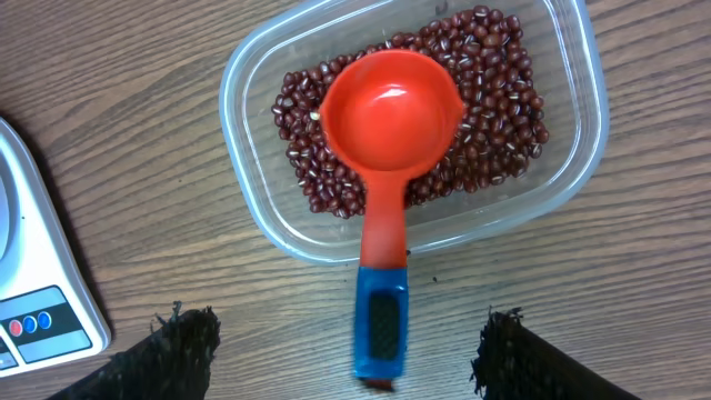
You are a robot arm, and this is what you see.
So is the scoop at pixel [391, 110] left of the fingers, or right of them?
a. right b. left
a
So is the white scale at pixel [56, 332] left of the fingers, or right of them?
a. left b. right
a
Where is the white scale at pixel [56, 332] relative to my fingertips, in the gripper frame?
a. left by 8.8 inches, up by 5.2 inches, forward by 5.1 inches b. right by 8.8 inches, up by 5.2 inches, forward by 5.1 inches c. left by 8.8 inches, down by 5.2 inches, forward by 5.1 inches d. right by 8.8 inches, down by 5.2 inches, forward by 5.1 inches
c
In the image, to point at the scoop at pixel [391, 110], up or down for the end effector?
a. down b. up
b
